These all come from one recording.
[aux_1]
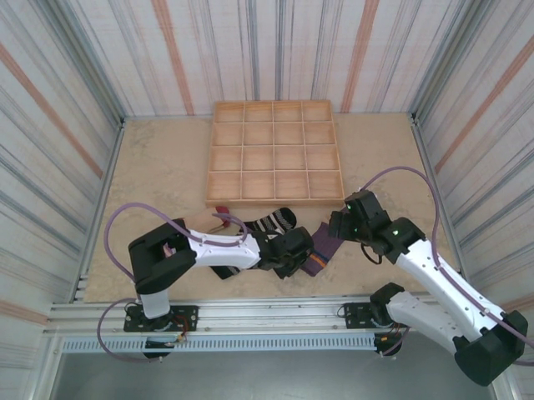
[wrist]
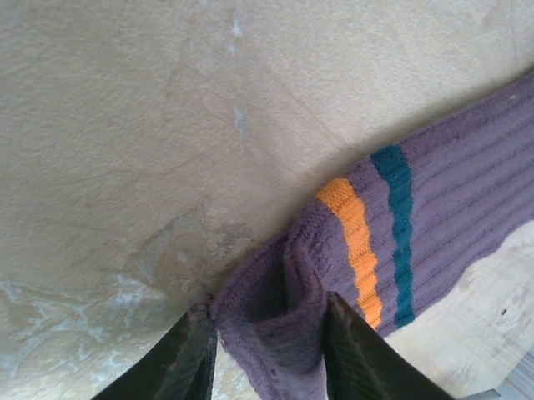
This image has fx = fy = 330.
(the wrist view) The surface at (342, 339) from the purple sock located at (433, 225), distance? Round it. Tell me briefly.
Around 7 cm, point to point.

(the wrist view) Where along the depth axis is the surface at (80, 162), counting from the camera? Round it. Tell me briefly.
Estimated at 6 cm.

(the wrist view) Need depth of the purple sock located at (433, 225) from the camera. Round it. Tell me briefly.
Looks like 12 cm.

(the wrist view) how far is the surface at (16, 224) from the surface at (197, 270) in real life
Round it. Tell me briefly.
Somewhere around 4 cm.

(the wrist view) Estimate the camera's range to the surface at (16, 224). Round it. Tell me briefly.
6 cm.

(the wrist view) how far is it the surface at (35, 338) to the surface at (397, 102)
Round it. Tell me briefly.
About 11 cm, straight-line.

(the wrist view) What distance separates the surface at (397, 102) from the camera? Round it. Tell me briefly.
It's 10 cm away.

